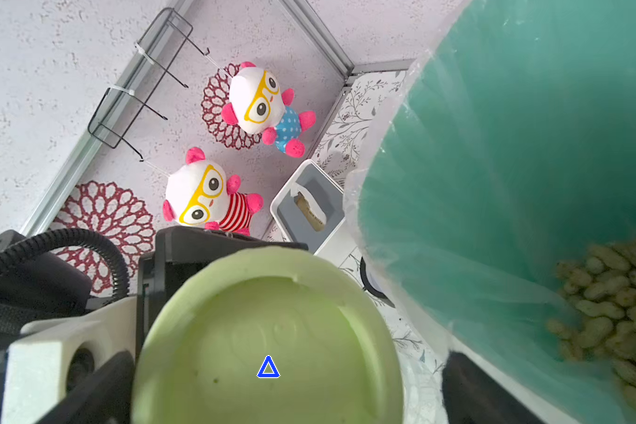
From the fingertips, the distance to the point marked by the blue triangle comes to 0.012 m.
